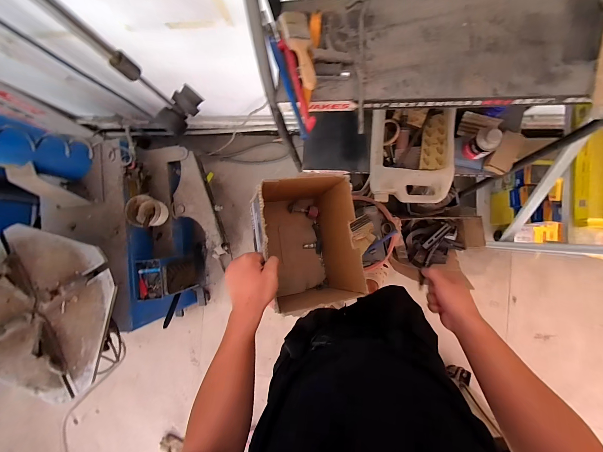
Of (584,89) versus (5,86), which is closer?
(584,89)

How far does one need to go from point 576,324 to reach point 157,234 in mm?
1878

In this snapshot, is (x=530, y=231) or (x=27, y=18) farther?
(x=530, y=231)

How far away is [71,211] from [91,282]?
357 millimetres

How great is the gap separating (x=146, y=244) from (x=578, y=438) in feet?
4.16

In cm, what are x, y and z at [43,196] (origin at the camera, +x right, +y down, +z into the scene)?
(-92.9, -10.6, 95.3)

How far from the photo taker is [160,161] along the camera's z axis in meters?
1.12

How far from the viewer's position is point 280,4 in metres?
0.55

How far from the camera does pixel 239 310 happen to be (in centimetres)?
43.4

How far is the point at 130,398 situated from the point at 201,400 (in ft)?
4.59

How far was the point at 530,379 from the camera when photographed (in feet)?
1.25

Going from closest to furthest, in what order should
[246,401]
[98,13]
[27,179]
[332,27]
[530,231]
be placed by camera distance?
[246,401] → [332,27] → [98,13] → [27,179] → [530,231]

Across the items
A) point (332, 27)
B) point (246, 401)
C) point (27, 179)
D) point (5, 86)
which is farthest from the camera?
point (5, 86)

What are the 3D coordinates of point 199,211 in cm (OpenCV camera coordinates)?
(-43.6, -6.4, 112.6)

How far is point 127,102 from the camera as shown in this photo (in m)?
1.13

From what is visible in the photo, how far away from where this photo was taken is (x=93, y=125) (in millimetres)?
1383

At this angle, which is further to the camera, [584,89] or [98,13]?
[98,13]

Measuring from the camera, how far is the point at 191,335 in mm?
1408

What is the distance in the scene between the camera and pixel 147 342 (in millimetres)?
1424

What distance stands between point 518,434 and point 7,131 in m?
1.19

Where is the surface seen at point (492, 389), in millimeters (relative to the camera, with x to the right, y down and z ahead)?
(289, 248, 401)

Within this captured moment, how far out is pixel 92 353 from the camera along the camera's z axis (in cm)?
78.8

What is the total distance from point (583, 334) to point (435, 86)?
55.96 inches
